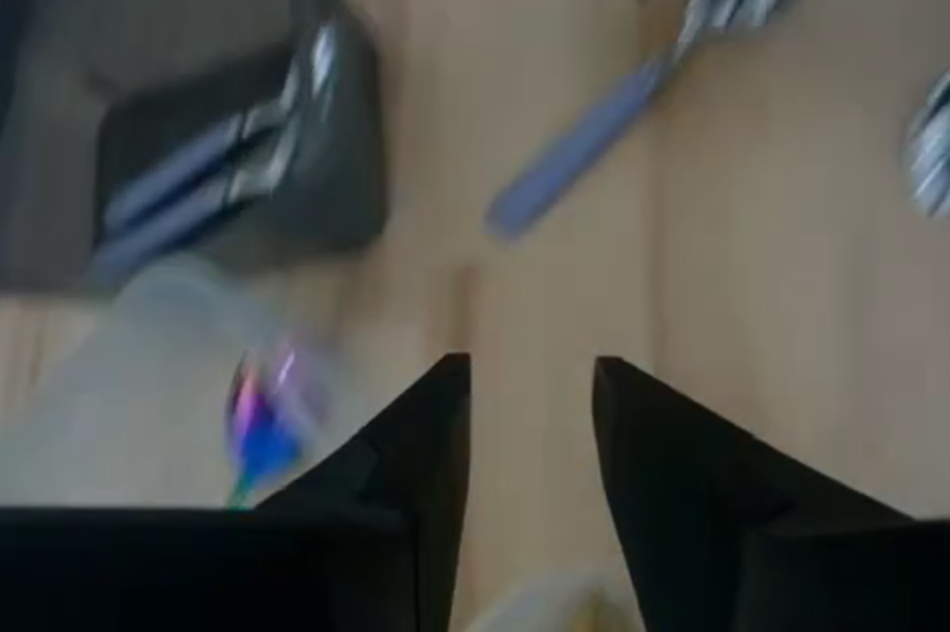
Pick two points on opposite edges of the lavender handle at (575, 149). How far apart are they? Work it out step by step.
Actual span ≈ 9.6 cm
Edges: (494, 231), (663, 62)
Span in the image = sqrt((663 - 494)^2 + (231 - 62)^2) = 239 px
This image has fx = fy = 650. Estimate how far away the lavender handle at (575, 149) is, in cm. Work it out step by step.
Depth = focal length * actual span / span in the image = 650 * 9.6 / 239 = 26.1 cm
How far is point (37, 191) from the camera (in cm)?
32.8
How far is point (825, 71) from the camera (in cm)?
24.4
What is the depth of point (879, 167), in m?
0.231
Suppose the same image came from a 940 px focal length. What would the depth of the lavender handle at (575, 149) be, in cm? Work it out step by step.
Depth = focal length * actual span / span in the image = 940 * 9.6 / 239 = 37.8 cm
